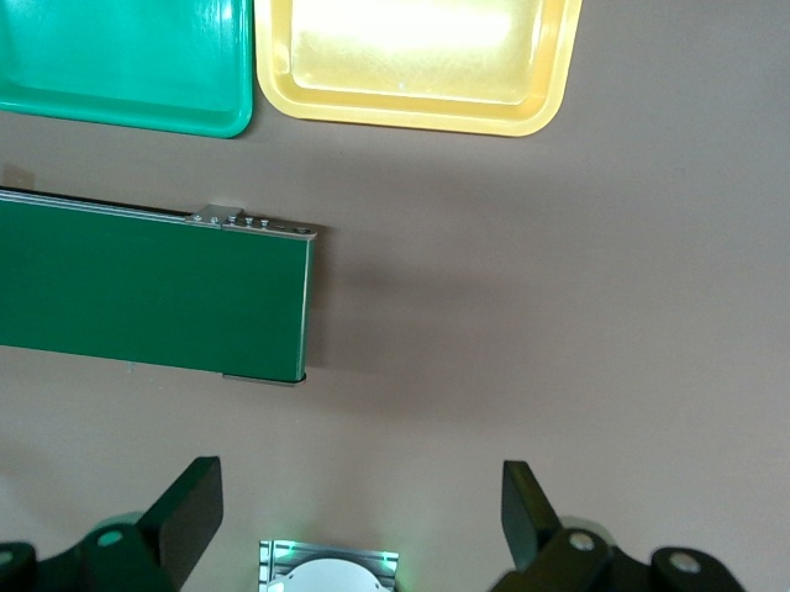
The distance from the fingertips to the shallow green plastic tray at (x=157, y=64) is 43.4cm.
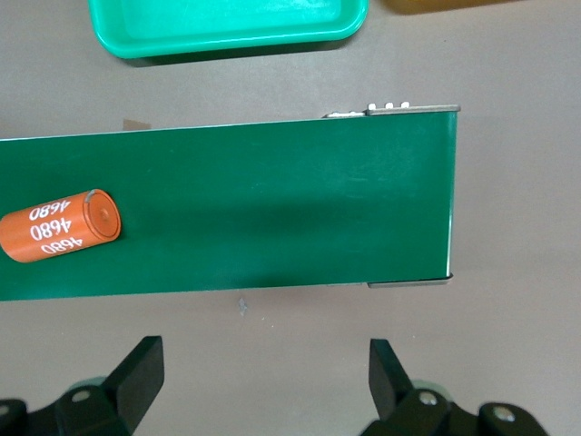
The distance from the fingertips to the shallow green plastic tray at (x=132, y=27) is 34.0cm.
